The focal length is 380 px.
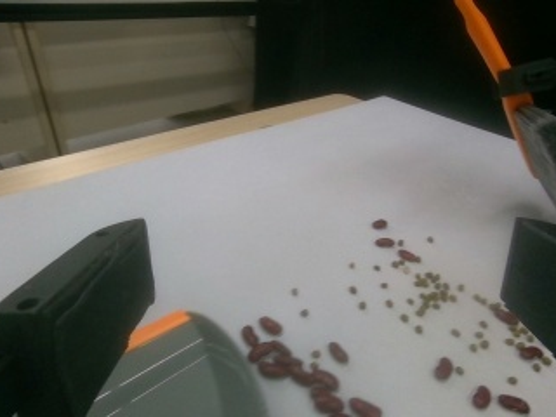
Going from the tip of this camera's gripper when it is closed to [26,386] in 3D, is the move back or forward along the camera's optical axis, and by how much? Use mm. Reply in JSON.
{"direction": "back", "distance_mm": 55}

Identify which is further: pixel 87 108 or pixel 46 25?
pixel 87 108

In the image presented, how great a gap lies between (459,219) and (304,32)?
130.2 cm

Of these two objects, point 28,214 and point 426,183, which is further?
point 426,183

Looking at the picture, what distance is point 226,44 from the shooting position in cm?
163.2

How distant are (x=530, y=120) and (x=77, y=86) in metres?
1.427

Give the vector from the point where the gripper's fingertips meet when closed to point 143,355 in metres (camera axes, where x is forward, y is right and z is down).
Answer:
(0.102, -0.090, 0.076)

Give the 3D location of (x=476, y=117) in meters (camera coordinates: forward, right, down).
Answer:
(0.820, 0.443, -0.203)

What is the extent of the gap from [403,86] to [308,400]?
0.994 metres

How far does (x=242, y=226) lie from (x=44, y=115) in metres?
1.277

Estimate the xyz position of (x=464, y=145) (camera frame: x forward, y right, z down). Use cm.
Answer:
(52.1, 26.3, -8.9)

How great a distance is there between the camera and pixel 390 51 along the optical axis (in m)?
1.067

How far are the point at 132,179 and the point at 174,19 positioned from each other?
129.2 centimetres

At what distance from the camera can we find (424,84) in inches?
37.76

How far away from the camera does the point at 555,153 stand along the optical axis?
0.286m

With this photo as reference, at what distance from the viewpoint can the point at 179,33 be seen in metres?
1.483

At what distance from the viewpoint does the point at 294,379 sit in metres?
0.214

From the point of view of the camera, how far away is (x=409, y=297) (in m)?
0.271

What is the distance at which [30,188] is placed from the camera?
39.7cm

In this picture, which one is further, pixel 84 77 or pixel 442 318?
pixel 84 77

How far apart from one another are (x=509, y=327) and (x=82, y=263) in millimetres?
277

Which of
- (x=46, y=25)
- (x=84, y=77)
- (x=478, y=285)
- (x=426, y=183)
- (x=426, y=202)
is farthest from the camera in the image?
(x=84, y=77)

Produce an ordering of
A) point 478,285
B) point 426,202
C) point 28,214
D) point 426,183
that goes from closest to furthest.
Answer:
point 478,285 < point 28,214 < point 426,202 < point 426,183

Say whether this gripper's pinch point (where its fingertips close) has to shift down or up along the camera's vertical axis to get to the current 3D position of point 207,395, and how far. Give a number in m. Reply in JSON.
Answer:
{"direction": "down", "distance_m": 0.091}

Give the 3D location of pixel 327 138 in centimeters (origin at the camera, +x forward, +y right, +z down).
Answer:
(50.9, 6.7, -9.5)

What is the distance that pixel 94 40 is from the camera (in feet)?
4.311

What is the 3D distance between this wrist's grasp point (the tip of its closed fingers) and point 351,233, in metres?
0.227
